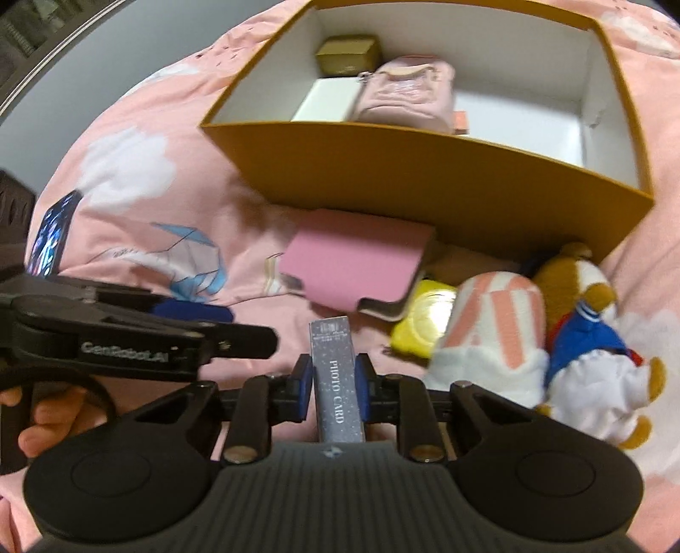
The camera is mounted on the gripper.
Prompt: Can you tell how far the grey card pack is from the camera?
Response: 13.1 cm

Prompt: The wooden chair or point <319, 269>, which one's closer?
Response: no wooden chair in view

Prompt: Give a pixel on a white carton, and its distance along the optical axis in cm.
Response: <327, 102>, 28.5 cm

Prompt: Point to a gold case, then give the depth in cm.
Response: <349, 53>, 26.4 cm

Prompt: Give the pixel coordinates of the striped plush.
Response: <489, 336>

